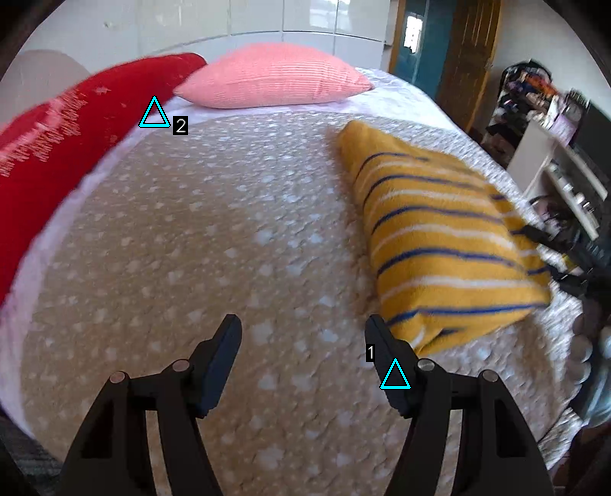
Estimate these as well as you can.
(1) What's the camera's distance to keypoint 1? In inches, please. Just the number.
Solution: 2.7
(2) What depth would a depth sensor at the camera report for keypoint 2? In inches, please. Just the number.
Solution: 19.1
